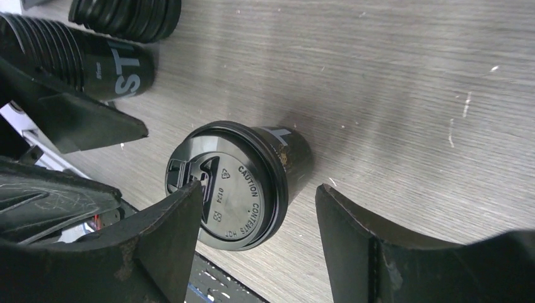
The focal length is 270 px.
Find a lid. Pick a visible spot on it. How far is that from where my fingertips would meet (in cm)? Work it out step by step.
Where the fingertips would meet: at (258, 188), depth ≈ 14.9 cm
Lid: at (212, 159), depth ≈ 17.5 cm
Forward = object depth − fingertip depth = 17.5 − 14.9 = 2.6 cm
Right of the fingertips ≈ -3.0 cm
Down from the fingertips ≈ -1.5 cm
Distance = √(forward² + right² + down²) = √(2.6² + (-3.0)² + (-1.5)²) = 4.2 cm
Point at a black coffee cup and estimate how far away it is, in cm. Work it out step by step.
Pixel: (250, 163)
Edges: (180, 144), (286, 210)
Apparent span = √((286 − 180)² + (210 − 144)²) = 125 px
Physical span ≈ 8.1 cm
Depth = focal length × physical span / apparent span = 270 × 8.1 / 125 = 17.5 cm
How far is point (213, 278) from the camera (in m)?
0.372
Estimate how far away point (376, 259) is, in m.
0.070
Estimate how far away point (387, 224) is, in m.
0.088
